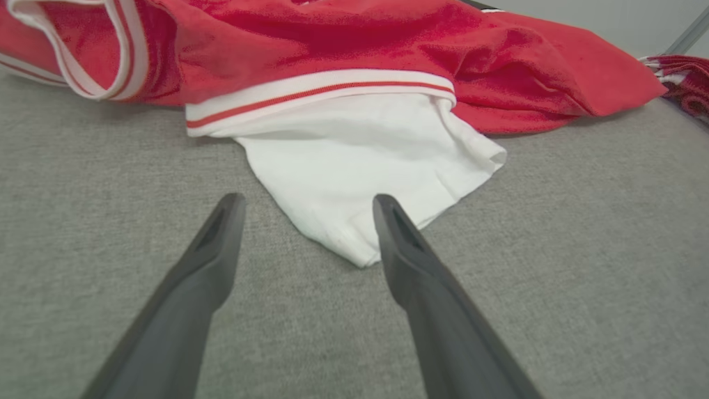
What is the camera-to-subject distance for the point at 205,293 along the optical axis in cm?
7.3

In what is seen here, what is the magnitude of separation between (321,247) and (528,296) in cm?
8.9

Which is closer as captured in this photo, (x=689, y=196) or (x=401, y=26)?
(x=401, y=26)

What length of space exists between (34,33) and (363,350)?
200mm

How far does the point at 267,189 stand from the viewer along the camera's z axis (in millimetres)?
151

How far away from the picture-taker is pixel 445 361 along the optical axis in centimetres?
6.4

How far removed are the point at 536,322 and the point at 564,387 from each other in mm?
24

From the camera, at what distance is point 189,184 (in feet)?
0.474

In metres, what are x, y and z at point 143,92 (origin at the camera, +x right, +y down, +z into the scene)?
(-0.104, -0.052, 0.154)

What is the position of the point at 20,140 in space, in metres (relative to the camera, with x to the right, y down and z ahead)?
(-0.155, -0.027, 0.139)

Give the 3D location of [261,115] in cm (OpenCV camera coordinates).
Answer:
(-4.6, -4.1, 16.2)

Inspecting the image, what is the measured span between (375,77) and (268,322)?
0.136 metres

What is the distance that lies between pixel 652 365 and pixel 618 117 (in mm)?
201

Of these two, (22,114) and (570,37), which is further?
(570,37)

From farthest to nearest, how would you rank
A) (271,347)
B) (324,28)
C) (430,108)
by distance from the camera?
1. (430,108)
2. (324,28)
3. (271,347)

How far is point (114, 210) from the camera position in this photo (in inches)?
5.05

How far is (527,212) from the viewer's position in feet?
0.597

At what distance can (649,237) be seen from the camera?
0.635 feet

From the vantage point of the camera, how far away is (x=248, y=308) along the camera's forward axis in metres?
0.119

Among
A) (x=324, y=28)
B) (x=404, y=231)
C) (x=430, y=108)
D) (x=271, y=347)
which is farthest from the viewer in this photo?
(x=430, y=108)

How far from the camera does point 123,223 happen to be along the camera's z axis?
0.414 feet

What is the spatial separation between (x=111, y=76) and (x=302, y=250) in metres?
0.125

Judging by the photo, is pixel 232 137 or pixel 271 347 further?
pixel 232 137
